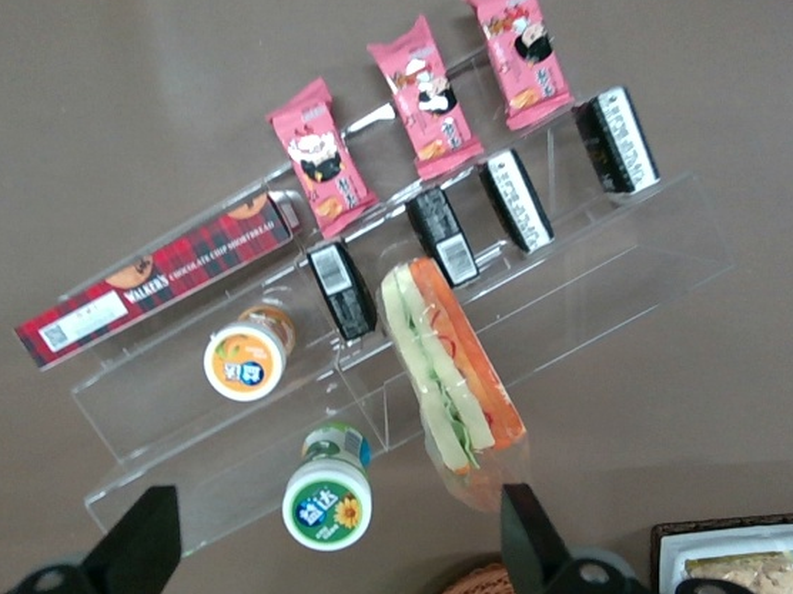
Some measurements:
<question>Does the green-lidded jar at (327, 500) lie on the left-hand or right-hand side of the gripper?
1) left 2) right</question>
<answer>1)</answer>
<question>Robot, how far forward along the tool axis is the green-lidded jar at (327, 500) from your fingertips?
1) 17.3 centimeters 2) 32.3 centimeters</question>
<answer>1)</answer>
